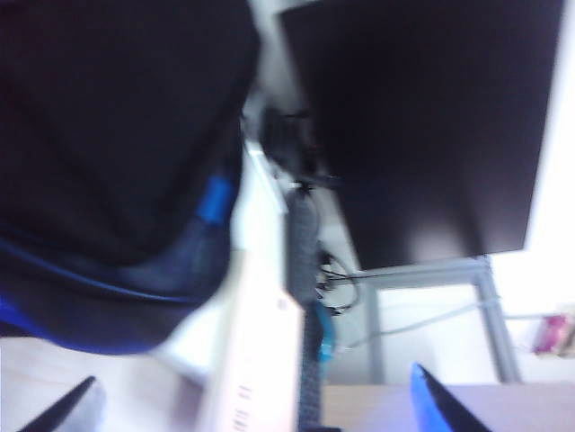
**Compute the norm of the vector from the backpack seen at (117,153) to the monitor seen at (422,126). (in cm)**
approximately 47.7 cm

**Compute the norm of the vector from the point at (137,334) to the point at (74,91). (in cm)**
approximately 11.8 cm

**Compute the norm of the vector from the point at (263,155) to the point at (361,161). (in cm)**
approximately 15.5 cm

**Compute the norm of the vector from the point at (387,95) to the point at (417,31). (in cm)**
approximately 8.8 cm

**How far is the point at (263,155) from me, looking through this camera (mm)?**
approximately 614 mm

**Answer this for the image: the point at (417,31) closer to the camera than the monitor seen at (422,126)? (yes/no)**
yes

